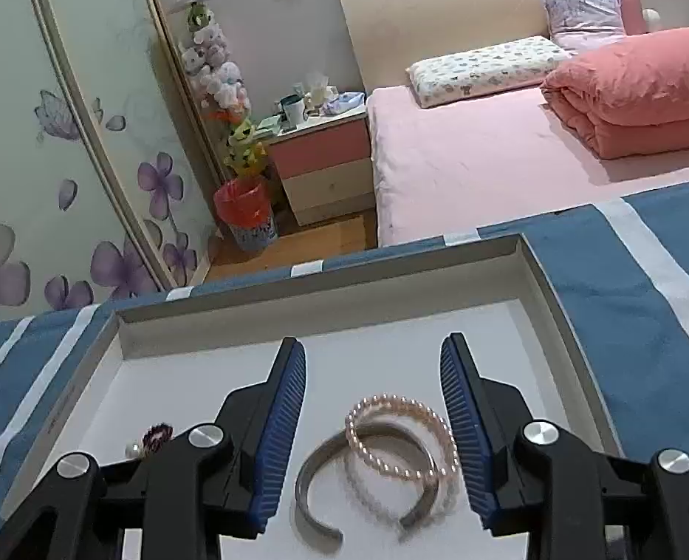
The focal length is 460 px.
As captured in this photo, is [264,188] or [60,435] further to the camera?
[264,188]

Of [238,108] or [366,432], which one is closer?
[366,432]

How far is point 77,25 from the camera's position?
126.9 cm

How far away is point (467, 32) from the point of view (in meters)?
1.806

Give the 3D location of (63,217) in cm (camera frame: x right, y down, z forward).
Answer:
(-88.3, -17.1, 122.6)

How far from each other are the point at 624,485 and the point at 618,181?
1046 mm

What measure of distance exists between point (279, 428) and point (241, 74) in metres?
2.261

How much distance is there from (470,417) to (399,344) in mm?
191

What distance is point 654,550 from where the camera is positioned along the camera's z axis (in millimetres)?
52

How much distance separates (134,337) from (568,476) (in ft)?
1.165

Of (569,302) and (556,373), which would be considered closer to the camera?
(556,373)

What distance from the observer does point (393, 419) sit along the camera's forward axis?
23.0 centimetres

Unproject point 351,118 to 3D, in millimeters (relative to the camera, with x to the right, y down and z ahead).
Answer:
(23, -667, 1813)

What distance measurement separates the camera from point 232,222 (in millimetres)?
1999

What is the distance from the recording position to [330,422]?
24.6 cm

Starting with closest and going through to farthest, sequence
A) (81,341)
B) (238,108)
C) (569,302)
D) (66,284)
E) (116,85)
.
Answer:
(569,302) < (81,341) < (66,284) < (116,85) < (238,108)

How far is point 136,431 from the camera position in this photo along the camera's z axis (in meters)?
0.279

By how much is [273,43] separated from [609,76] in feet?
5.209

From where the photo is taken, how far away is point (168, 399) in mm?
298

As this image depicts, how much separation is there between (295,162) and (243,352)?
173.5 centimetres

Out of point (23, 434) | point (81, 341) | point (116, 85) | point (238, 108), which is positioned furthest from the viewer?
point (238, 108)

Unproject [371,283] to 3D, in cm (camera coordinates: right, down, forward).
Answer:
(1.8, 0.2, 30.8)

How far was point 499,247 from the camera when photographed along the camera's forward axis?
0.287m
